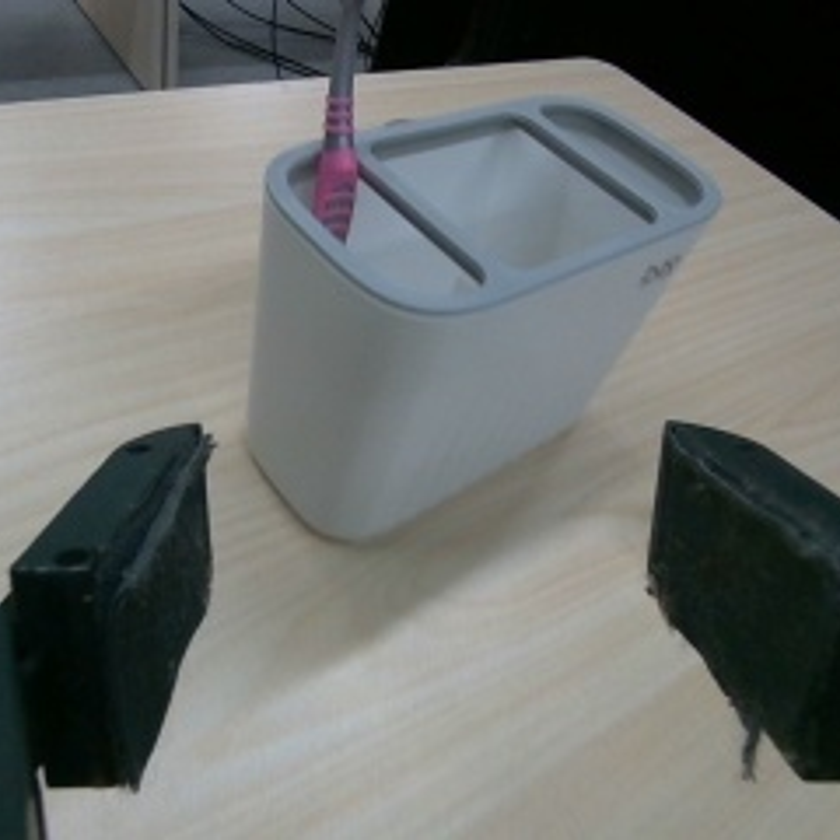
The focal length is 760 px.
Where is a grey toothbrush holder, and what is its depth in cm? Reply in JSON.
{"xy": [456, 330], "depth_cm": 19.0}
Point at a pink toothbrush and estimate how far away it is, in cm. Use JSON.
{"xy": [337, 148], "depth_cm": 21.1}
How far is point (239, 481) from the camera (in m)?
0.275
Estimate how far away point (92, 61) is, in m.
1.742
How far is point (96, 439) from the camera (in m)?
0.273
